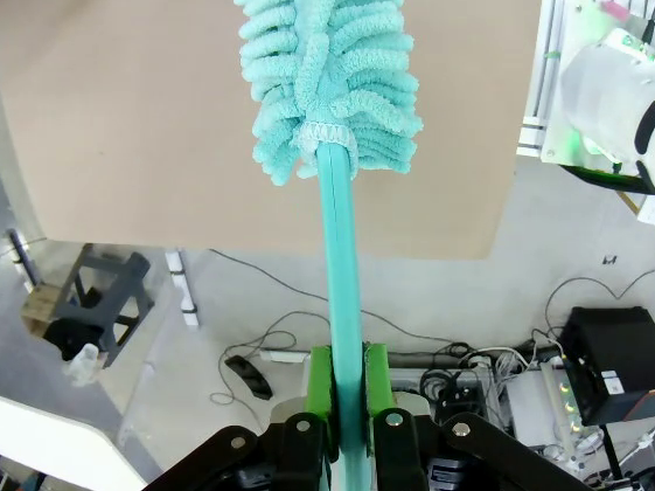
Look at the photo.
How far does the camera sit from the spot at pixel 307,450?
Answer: approx. 93 millimetres
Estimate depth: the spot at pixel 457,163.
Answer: approx. 419 millimetres
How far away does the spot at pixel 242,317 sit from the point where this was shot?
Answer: approx. 1879 millimetres
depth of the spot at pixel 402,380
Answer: approx. 1840 millimetres
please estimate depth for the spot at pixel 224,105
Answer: approx. 398 millimetres
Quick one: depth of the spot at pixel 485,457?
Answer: approx. 86 millimetres
